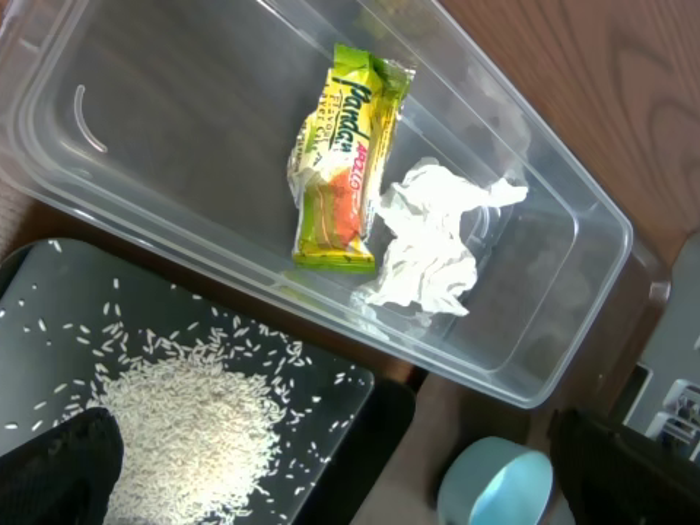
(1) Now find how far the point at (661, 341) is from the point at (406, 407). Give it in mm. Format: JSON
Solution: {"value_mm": 353}
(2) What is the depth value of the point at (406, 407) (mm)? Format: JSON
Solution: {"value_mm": 368}
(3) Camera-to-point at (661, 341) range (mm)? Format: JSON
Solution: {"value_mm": 542}
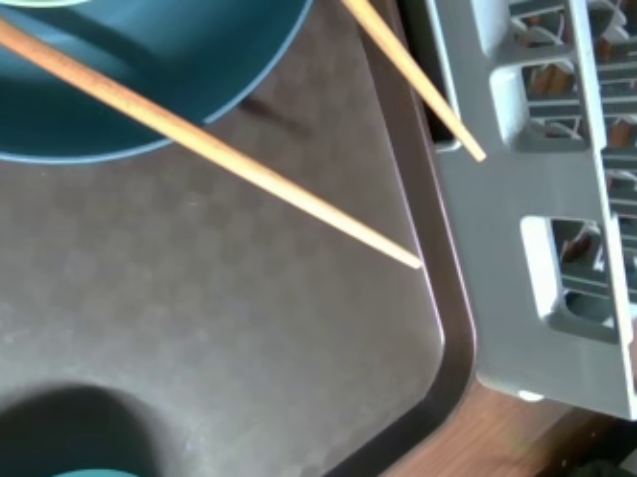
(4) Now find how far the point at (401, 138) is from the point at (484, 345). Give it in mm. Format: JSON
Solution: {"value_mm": 132}
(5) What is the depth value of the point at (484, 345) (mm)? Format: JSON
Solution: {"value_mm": 364}
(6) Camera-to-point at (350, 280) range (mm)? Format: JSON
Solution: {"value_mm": 322}
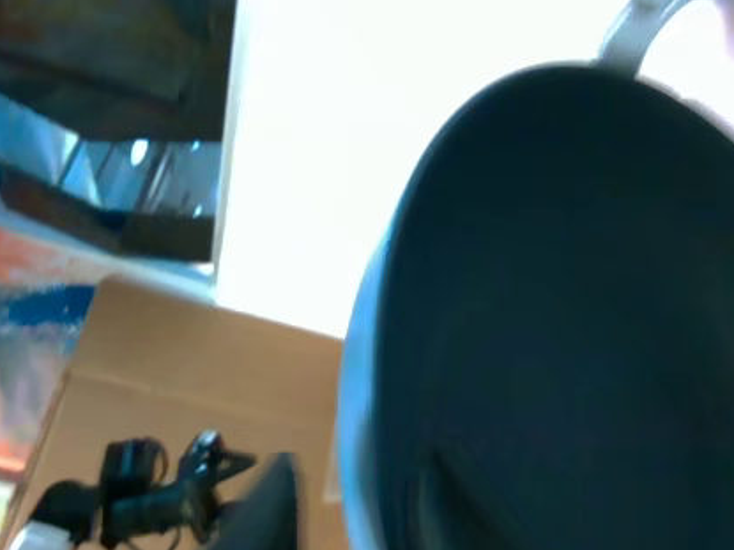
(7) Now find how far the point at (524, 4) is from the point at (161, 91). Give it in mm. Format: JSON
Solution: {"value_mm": 509}
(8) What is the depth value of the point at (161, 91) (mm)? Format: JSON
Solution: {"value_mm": 803}
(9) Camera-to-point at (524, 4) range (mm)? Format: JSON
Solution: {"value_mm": 540}
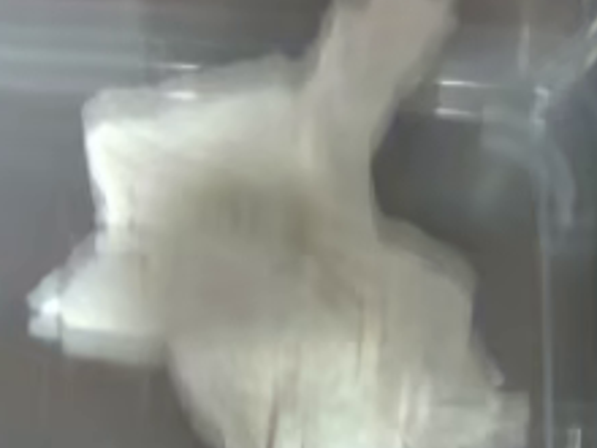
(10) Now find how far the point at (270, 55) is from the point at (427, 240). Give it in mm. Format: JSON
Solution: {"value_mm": 62}
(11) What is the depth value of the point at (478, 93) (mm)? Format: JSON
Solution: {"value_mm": 222}
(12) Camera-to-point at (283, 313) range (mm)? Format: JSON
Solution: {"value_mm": 193}
